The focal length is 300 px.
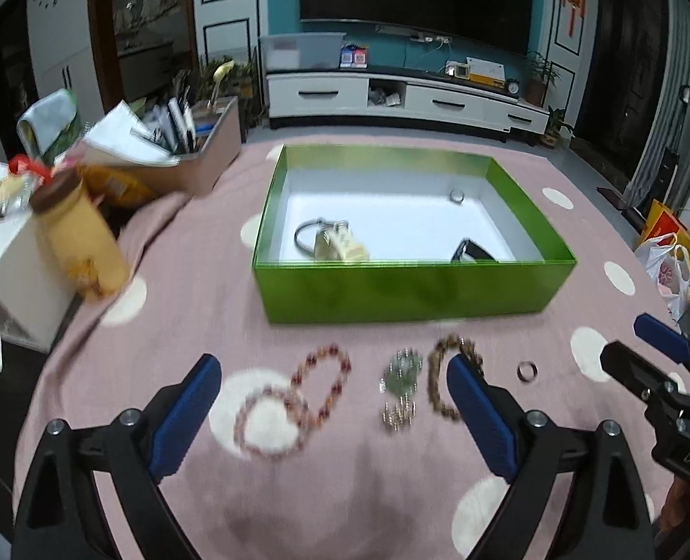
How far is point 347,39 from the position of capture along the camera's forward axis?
151.1cm

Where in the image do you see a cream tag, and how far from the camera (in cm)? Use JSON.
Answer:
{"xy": [328, 242], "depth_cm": 23.8}

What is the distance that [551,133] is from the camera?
1.876 m

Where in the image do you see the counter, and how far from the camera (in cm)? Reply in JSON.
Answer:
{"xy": [430, 500], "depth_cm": 15.6}

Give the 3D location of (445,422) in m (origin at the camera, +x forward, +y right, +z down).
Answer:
(0.195, 0.075, 0.106)

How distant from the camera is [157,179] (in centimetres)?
33.3

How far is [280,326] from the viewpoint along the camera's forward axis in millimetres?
247

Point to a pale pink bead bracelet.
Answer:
(269, 427)

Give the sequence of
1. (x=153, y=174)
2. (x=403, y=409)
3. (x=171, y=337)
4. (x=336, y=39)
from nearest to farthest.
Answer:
(x=403, y=409) < (x=171, y=337) < (x=153, y=174) < (x=336, y=39)

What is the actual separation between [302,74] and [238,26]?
0.642m

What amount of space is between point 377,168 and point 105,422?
400mm

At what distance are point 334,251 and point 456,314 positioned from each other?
120mm

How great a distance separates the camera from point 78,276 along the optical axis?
0.211m

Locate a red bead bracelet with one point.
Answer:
(328, 378)

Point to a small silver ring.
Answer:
(457, 195)

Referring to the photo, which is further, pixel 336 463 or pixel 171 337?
pixel 171 337

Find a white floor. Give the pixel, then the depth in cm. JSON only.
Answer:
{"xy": [406, 228], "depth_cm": 34.0}

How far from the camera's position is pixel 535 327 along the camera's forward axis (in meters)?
0.254

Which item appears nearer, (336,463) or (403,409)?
(336,463)

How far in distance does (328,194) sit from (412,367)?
0.824 ft

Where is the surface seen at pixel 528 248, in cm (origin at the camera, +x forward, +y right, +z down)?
(28.7, 20.5, -3.4)

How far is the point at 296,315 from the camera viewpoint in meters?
0.236

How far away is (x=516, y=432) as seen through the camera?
6.5 centimetres
